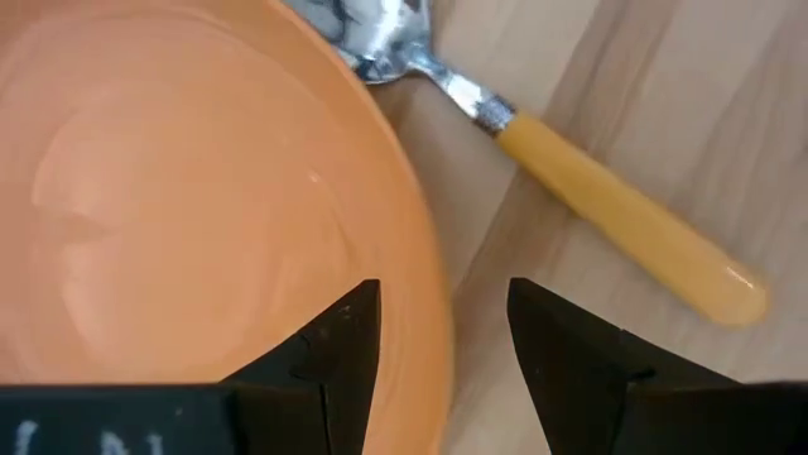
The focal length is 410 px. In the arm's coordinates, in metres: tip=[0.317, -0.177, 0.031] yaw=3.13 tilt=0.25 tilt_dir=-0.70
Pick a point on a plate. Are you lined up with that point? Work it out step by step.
Plate: pixel (211, 200)
Going straight down, the gripper lands at: (457, 261)
Error right in the image ~ -0.094 m
Error up in the image ~ 0.023 m
Image right, in the arm's axes = (cos(yaw), sin(yaw)) = (cos(3.13), sin(3.13)) = (-1.000, 0.012)
Image up, in the arm's axes = (-sin(yaw), cos(yaw)) = (-0.012, -1.000)
Move = error right * image right + error up * image up = -0.094 * (-1.000, 0.012) + 0.023 * (-0.012, -1.000) = (0.094, -0.024) m
Goal = tip + move = (0.317, -0.177) + (0.094, -0.024) = (0.411, -0.201) m
Distance to move = sqrt(0.094**2 + (-0.024)**2) = 0.097 m
Lined up (within 0.02 m)? 0.097 >= 0.02, so no
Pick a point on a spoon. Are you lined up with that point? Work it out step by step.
Spoon: pixel (374, 29)
Going straight down, the gripper lands at: (457, 261)
Error right in the image ~ -0.029 m
Error up in the image ~ 0.082 m
Image right, in the arm's axes = (cos(yaw), sin(yaw)) = (cos(3.13), sin(3.13)) = (-1.000, 0.012)
Image up, in the arm's axes = (-sin(yaw), cos(yaw)) = (-0.012, -1.000)
Move = error right * image right + error up * image up = -0.029 * (-1.000, 0.012) + 0.082 * (-0.012, -1.000) = (0.028, -0.082) m
Goal = tip + move = (0.317, -0.177) + (0.028, -0.082) = (0.345, -0.259) m
Distance to move = sqrt(0.028**2 + (-0.082)**2) = 0.087 m
Lined up (within 0.02 m)? 0.087 >= 0.02, so no
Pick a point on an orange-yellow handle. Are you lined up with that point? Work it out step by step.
Orange-yellow handle: pixel (683, 259)
Going straight down, the gripper lands at: (457, 261)
Error right in the image ~ 0.072 m
Error up in the image ~ 0.006 m
Image right, in the arm's axes = (cos(yaw), sin(yaw)) = (cos(3.13), sin(3.13)) = (-1.000, 0.012)
Image up, in the arm's axes = (-sin(yaw), cos(yaw)) = (-0.012, -1.000)
Move = error right * image right + error up * image up = 0.072 * (-1.000, 0.012) + 0.006 * (-0.012, -1.000) = (-0.072, -0.005) m
Goal = tip + move = (0.317, -0.177) + (-0.072, -0.005) = (0.245, -0.182) m
Distance to move = sqrt((-0.072)**2 + (-0.005)**2) = 0.072 m
Lined up (within 0.02 m)? 0.072 >= 0.02, so no
